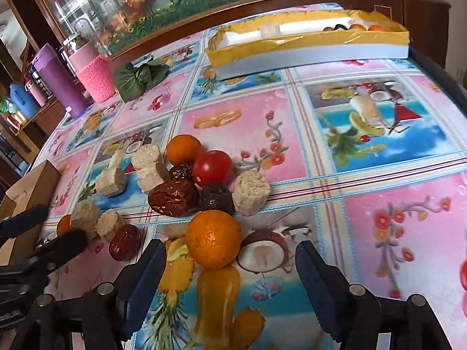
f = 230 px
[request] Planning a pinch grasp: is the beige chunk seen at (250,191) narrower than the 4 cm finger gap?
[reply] yes
